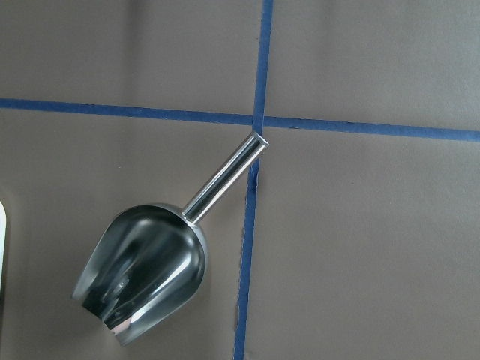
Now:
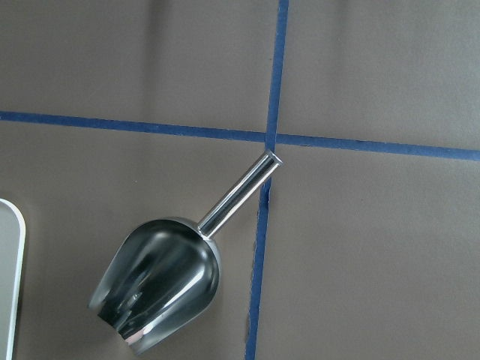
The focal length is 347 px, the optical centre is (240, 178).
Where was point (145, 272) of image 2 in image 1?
[130, 260]
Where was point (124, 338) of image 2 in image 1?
[110, 328]
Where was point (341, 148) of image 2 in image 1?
[331, 131]
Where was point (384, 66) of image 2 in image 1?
[374, 44]
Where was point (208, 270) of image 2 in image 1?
[194, 257]
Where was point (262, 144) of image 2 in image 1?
[250, 127]
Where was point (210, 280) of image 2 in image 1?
[197, 267]
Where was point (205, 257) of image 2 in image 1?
[191, 244]
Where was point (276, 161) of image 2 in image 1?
[262, 143]
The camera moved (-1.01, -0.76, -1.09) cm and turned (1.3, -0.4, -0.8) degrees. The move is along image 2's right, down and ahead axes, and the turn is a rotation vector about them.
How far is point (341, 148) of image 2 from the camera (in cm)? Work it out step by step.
Match in image 1: (331, 131)
Lens distortion: small
Without the rotation = (331, 131) rotated by (-1.3, 0.4, 0.8) degrees = (334, 140)
Parallax in y = 140 − 148 = -8 px, too small to triangulate
Estimated depth ≈ 34.8 cm
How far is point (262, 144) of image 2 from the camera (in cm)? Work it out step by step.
Match in image 1: (250, 127)
Lens distortion: small
Without the rotation = (250, 127) rotated by (-1.3, 0.4, 0.8) degrees = (253, 135)
Parallax in x = 253 − 262 = -9 px, too small to triangulate
Estimated depth ≈ 35.2 cm
